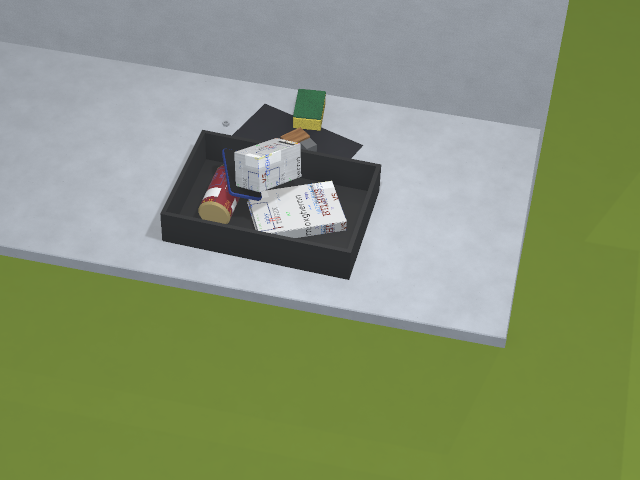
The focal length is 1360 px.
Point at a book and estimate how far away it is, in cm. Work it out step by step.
Pixel: (299, 211)
Opposite edges: (252, 218), (340, 205)
Span in pixels = sqrt((340 - 252)**2 + (218 - 205)**2) = 89 px
Physical span ~ 18.0 cm
Distance = focal length * physical span / span in pixels = 1360 * 18.0 / 89 = 275.1 cm
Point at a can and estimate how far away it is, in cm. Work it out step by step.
Pixel: (218, 200)
Opposite edges: (207, 189), (236, 202)
Span in pixels = sqrt((236 - 207)**2 + (202 - 189)**2) = 32 px
Physical span ~ 6.3 cm
Distance = focal length * physical span / span in pixels = 1360 * 6.3 / 32 = 267.8 cm
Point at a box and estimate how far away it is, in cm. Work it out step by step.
Pixel: (267, 164)
Opposite edges: (236, 175), (300, 154)
Span in pixels = sqrt((300 - 236)**2 + (175 - 154)**2) = 67 px
Physical span ~ 13.9 cm
Distance = focal length * physical span / span in pixels = 1360 * 13.9 / 67 = 282.1 cm
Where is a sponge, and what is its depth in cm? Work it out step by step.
Pixel: (309, 109)
Opposite edges: (295, 107), (323, 111)
Span in pixels = sqrt((323 - 295)**2 + (111 - 107)**2) = 28 px
Physical span ~ 6.0 cm
Distance = focal length * physical span / span in pixels = 1360 * 6.0 / 28 = 291.4 cm
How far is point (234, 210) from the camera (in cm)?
275.1
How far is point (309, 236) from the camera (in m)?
2.70
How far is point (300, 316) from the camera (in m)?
3.82
